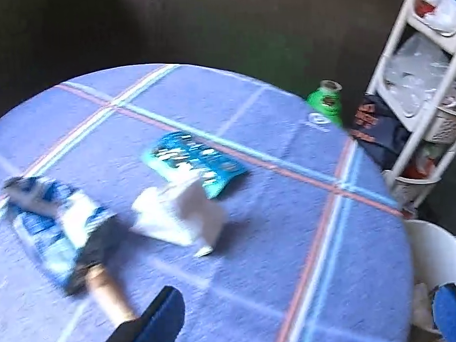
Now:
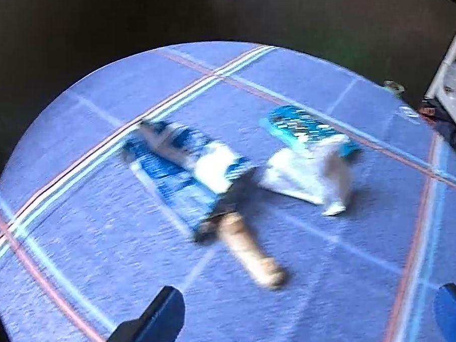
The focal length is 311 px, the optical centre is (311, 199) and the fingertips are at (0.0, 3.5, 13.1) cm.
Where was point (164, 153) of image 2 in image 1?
[37, 209]
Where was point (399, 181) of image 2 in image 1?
[292, 205]
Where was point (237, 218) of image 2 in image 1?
[100, 270]
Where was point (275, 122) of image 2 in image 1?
[156, 154]
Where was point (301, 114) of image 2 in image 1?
[187, 140]
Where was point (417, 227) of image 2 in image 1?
[308, 259]
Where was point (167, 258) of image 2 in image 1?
[49, 312]
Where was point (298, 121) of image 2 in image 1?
[178, 151]
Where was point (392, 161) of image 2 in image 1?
[288, 181]
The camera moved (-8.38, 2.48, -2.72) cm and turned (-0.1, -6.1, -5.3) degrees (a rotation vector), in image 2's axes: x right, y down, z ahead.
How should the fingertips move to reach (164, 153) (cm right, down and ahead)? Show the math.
Match in image 1: (37, 209)
Lens distortion: too large to triangulate
Estimated depth ≈ 22.6 cm
Right of the camera ≈ -11.7 cm
Down from the camera ≈ -3.7 cm
Offset = (right, down, depth) - fingertips = (-11.7, -3.7, 22.6) - (0.0, 3.5, 13.1) = (-11.7, -7.2, 9.5) cm
If I closed now, would that point be between the fingertips? no
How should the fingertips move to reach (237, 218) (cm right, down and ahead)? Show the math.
Match in image 1: (100, 270)
Lens distortion: too large to triangulate
Estimated depth ≈ 22.7 cm
Right of the camera = (x - centre x) · depth / focal length = (237 - 311) · 22.7 / 311 = -5.4 cm
Down from the camera = (y - centre y) · depth / focal length = (218 - 199) · 22.7 / 311 = 1.4 cm
Offset = (right, down, depth) - fingertips = (-5.4, 1.4, 22.7) - (0.0, 3.5, 13.1) = (-5.4, -2.1, 9.6) cm
If I closed now, would that point be between the fingertips? no
